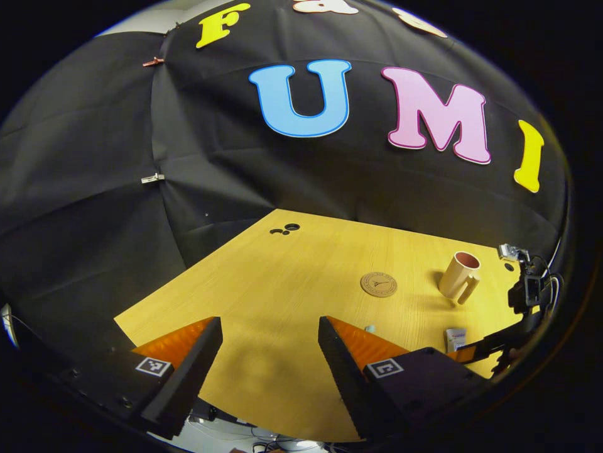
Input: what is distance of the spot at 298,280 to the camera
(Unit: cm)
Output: Somewhere near 43.3 centimetres.
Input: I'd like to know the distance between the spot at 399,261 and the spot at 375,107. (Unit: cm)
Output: Roughly 48.8 centimetres in a straight line.
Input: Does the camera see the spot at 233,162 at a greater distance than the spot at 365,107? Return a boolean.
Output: true
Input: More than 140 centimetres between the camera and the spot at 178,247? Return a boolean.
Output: false
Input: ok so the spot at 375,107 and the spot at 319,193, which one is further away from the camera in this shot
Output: The more distant is the spot at 319,193.
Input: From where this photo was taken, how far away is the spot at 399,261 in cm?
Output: The depth is 50.3 centimetres.
